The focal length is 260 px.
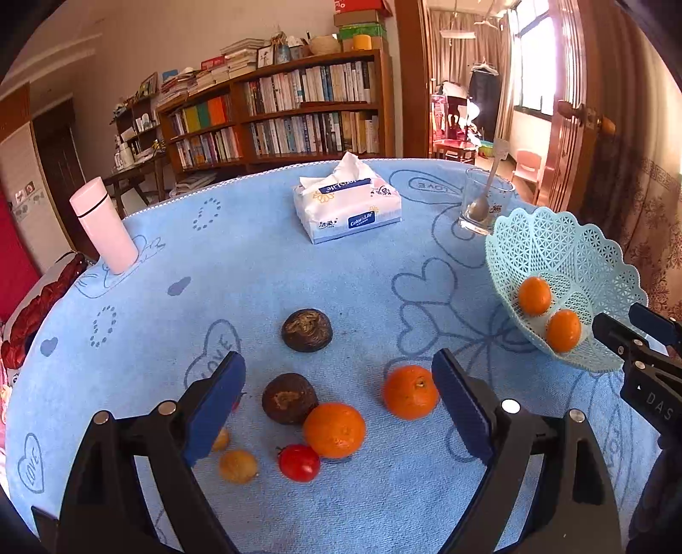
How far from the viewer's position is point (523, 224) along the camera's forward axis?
0.25m

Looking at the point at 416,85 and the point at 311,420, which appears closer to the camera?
the point at 311,420

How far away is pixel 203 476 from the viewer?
0.14 metres

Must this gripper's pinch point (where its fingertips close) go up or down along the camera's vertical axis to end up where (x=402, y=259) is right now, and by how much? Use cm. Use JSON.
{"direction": "up", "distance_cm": 5.9}

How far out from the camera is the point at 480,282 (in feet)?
0.83

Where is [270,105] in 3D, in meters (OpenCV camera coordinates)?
(-0.369, -0.947, 1.156)

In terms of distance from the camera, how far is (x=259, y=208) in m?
0.39

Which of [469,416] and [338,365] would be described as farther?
[338,365]

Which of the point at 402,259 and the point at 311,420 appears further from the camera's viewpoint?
the point at 402,259

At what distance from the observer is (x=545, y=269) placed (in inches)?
9.68

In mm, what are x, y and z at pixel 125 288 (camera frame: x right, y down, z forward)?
(-303, 11, 282)

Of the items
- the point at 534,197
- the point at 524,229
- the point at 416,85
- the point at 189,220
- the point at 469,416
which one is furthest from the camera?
the point at 534,197

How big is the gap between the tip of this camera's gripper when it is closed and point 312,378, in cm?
8.3

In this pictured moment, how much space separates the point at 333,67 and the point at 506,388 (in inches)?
52.29

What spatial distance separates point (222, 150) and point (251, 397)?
5.635ft

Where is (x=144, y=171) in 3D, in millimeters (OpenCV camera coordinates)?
(-1459, -826, 1451)

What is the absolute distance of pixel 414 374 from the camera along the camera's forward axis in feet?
0.53

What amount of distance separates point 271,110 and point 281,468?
150.9 centimetres

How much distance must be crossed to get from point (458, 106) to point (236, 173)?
2.42 meters

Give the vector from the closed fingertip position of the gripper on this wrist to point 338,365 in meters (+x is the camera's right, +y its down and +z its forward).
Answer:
(0.001, 0.033, 0.074)

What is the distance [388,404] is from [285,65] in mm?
1391

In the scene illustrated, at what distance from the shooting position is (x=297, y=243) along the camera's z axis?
12.78 inches

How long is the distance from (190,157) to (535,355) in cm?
211.4

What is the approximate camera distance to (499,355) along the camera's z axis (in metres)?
0.19

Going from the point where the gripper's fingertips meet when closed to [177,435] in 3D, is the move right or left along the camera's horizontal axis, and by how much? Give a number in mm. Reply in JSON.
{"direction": "left", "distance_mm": 48}

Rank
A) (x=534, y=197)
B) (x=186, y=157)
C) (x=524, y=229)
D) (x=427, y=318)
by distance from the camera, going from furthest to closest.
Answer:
(x=534, y=197)
(x=186, y=157)
(x=524, y=229)
(x=427, y=318)

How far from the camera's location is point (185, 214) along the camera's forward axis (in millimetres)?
402
